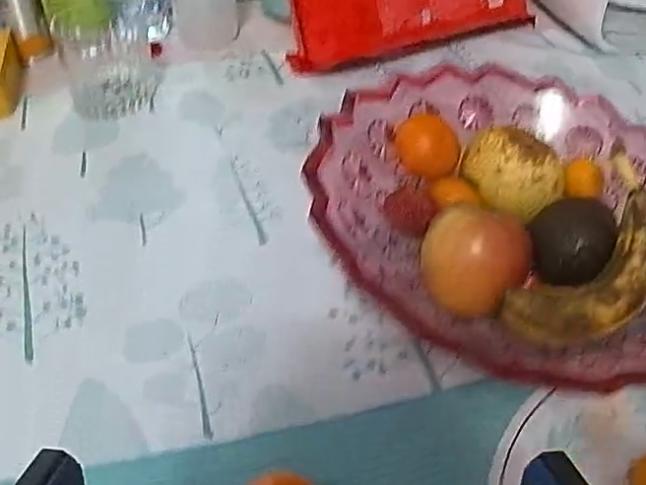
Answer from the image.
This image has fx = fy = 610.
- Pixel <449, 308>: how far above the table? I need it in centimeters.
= 2.8
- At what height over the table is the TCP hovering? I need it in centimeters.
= 16.8
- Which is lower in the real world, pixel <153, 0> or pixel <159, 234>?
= pixel <159, 234>
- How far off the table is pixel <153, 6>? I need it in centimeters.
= 4.0
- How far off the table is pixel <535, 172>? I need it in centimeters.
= 5.9
